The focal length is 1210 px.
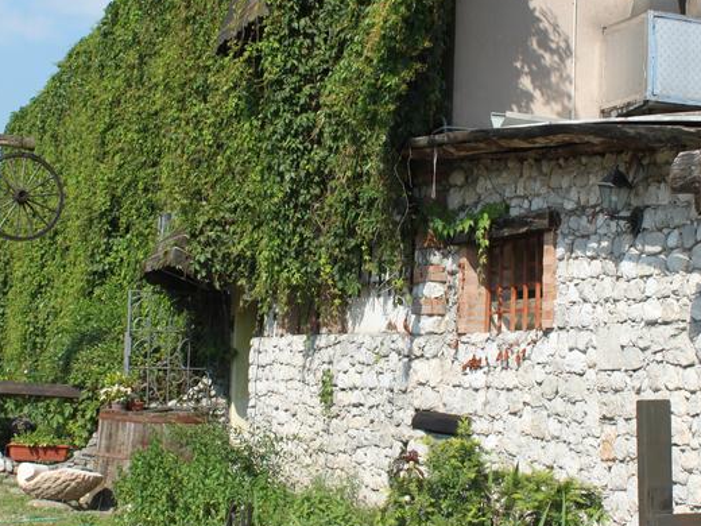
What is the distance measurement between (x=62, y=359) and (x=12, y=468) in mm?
2340

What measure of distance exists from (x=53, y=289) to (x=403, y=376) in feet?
43.2

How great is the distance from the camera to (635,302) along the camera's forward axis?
28.3ft

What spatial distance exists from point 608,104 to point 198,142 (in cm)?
646

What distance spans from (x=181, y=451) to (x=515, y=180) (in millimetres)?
4941

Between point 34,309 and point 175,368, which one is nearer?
point 175,368

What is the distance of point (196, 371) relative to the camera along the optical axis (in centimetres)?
1730

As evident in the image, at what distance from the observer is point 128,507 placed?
13.3 metres

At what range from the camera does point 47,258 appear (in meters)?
23.6

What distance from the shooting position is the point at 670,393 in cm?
823

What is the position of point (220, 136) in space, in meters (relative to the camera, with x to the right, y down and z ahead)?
(-1.66, -1.62, 15.59)

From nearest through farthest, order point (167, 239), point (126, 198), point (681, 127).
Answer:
point (681, 127), point (167, 239), point (126, 198)

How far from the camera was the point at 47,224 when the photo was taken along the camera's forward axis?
1910 centimetres

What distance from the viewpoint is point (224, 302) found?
17.3m

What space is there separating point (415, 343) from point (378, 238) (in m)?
1.08

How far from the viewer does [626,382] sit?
8.67 metres

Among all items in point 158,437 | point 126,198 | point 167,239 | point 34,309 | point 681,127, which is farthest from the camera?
point 34,309

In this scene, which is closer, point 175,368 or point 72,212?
point 175,368

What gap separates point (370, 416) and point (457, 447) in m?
3.44

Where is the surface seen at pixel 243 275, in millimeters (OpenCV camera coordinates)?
(-1294, 155, 14708)

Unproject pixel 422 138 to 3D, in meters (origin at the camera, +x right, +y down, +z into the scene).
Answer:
(0.63, -1.09, 10.52)

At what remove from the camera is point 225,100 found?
1536cm

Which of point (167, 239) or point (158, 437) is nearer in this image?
point (158, 437)
